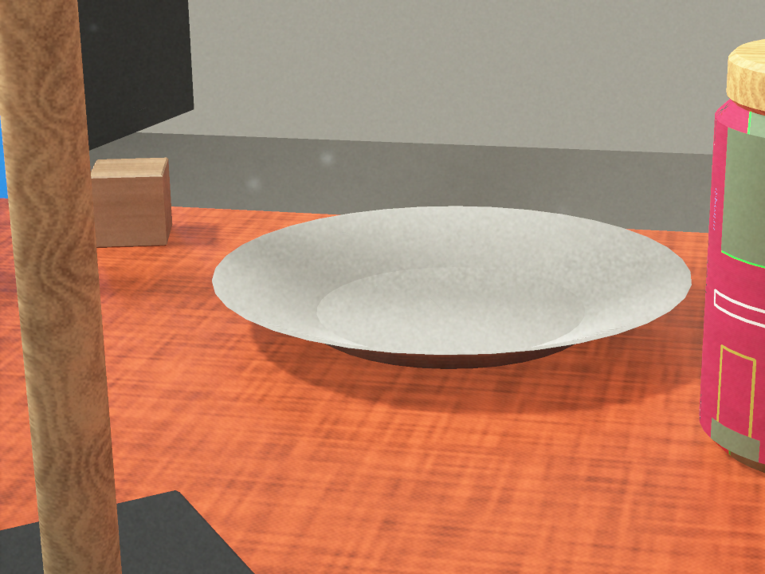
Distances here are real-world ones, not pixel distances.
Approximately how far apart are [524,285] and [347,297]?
0.250ft

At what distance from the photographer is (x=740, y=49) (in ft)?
1.569

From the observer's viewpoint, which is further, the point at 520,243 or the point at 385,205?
the point at 385,205

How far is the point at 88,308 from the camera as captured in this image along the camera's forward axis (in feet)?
1.140

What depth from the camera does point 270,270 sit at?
25.51 inches

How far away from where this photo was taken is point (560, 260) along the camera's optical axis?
0.670 meters

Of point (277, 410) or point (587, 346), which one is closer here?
point (277, 410)

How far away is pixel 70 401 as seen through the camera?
0.351m

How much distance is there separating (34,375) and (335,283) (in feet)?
1.033

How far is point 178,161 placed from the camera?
4.806m

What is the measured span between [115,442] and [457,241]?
0.226 metres

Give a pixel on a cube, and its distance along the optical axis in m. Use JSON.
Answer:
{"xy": [131, 202], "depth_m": 0.724}

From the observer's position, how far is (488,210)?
0.708 m

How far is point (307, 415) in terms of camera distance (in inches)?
21.14

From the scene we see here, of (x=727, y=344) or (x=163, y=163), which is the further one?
(x=163, y=163)

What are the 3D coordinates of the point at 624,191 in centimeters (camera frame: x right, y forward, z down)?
(68.4, 438.1, -26.9)

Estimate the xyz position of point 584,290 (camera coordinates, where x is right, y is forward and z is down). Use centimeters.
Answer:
(8.4, 64.3, 0.1)

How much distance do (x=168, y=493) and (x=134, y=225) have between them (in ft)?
0.980
